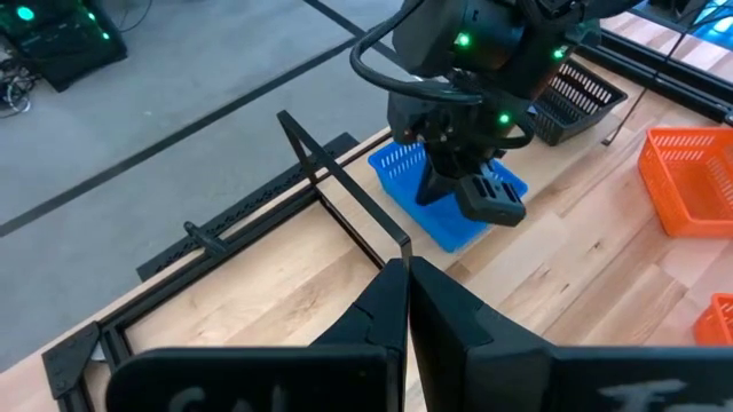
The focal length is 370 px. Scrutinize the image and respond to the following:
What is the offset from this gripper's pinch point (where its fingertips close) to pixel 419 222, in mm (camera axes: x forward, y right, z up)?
(367, 54, 2)

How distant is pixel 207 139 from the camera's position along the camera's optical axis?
1884mm

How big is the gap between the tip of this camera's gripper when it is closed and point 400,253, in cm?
33.5

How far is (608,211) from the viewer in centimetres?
50.1

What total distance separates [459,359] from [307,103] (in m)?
2.03

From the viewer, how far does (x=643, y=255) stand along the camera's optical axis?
1.515ft

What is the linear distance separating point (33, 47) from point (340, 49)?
5.611 ft

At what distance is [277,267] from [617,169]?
0.51m

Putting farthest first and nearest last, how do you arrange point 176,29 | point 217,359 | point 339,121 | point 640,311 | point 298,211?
point 176,29
point 339,121
point 298,211
point 640,311
point 217,359

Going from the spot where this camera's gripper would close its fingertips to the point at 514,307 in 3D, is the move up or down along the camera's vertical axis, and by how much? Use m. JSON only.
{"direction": "down", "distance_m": 0.097}

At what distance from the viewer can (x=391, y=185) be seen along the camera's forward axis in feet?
1.58

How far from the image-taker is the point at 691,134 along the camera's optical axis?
50.4 centimetres

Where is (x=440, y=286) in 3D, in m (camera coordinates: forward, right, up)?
(0.084, 0.016, -0.017)

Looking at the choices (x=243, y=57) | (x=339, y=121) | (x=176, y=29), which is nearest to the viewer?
(x=339, y=121)

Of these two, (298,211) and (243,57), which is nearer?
(298,211)

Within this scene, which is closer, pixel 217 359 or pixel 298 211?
pixel 217 359

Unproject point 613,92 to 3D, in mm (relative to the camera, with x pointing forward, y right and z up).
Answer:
(499, 330, 160)

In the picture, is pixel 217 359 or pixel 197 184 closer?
pixel 217 359

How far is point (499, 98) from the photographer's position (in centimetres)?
28.9

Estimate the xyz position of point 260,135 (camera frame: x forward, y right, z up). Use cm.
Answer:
(186.4, -55.1, 37.2)

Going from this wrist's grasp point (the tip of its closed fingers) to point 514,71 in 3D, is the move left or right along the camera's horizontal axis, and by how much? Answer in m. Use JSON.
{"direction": "right", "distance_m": 0.098}

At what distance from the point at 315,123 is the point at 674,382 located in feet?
6.33

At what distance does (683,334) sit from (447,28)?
16.93 inches

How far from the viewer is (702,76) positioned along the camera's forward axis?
0.61 meters

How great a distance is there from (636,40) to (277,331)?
2.646 feet

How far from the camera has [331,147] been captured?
38.52 inches

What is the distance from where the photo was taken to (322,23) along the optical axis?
239.8 cm
